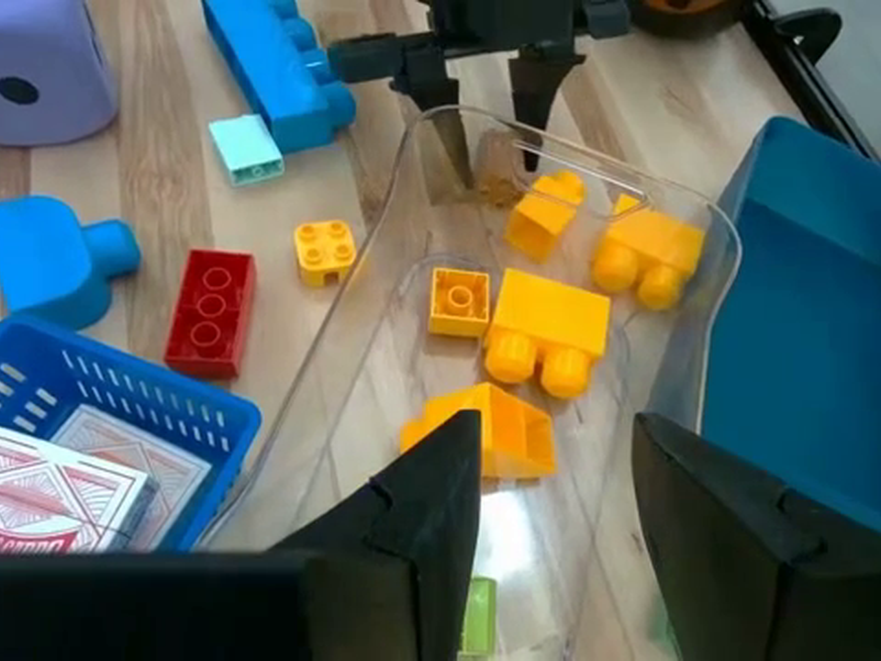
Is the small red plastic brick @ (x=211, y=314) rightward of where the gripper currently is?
no
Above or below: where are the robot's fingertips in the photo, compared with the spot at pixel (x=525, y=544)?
above
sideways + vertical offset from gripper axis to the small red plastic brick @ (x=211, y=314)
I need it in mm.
left by 158 millimetres / down by 39 millimetres
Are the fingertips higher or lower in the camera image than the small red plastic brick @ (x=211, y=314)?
lower
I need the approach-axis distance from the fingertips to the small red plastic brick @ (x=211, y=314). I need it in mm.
187 millimetres
